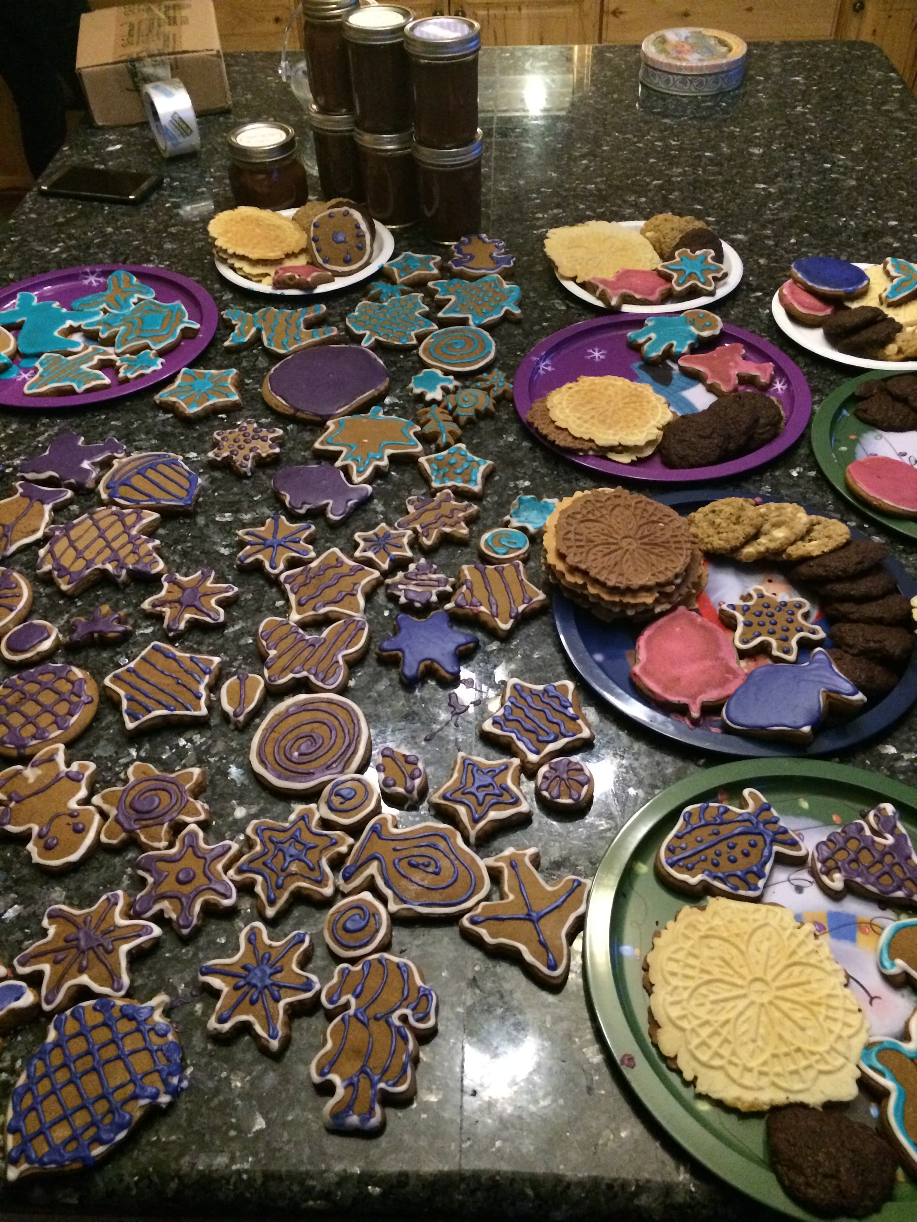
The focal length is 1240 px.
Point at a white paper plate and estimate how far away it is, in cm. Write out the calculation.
Pixel: (669, 304)
Edges: (569, 292), (740, 277)
Span in the image = sqrt((740 - 569)^2 + (292 - 277)^2) = 172 px
Physical span ≈ 15.7 cm
Distance = focal length * physical span / span in the image = 1240 * 15.7 / 172 = 113.2 cm
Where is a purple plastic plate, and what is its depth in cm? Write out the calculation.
Pixel: (666, 380)
Edges: (520, 365), (808, 417)
Span in the image = sqrt((808 - 520)^2 + (417 - 365)^2) = 293 px
Physical span ≈ 25.3 cm
Distance = focal length * physical span / span in the image = 1240 * 25.3 / 293 = 107.1 cm
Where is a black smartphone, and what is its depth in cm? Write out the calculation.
Pixel: (102, 185)
Edges: (39, 184), (160, 185)
Span in the image = sqrt((160 - 39)^2 + (185 - 184)^2) = 121 px
Physical span ≈ 12.8 cm
Distance = focal length * physical span / span in the image = 1240 * 12.8 / 121 = 131.2 cm
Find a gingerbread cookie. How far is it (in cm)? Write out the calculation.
Pixel: (372, 1040)
Edges: (348, 1132), (393, 956)
Span in the image = sqrt((393 - 348)^2 + (1132 - 956)^2) = 182 px
Physical span ≈ 10.5 cm
Distance = focal length * physical span / span in the image = 1240 * 10.5 / 182 = 71.5 cm
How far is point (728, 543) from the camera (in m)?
0.906
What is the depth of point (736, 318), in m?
1.115
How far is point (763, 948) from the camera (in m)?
0.740
